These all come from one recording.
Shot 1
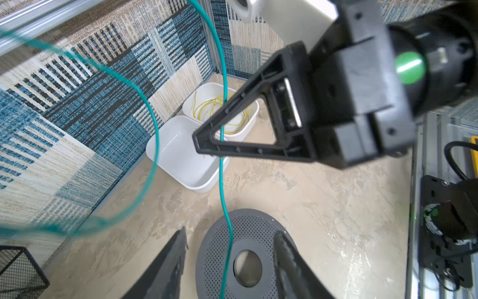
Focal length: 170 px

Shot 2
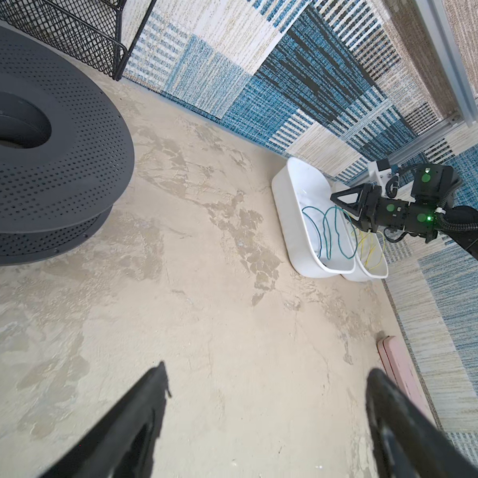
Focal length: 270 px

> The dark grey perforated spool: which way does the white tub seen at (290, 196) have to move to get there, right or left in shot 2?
Left
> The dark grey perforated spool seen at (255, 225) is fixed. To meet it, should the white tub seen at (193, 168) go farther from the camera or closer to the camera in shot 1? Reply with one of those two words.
Closer
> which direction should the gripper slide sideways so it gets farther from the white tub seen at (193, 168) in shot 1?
Right
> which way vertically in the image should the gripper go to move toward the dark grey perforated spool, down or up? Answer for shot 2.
Up
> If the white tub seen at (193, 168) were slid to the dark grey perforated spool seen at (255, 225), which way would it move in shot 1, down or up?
Down
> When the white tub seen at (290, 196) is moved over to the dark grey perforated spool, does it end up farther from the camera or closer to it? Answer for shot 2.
Closer
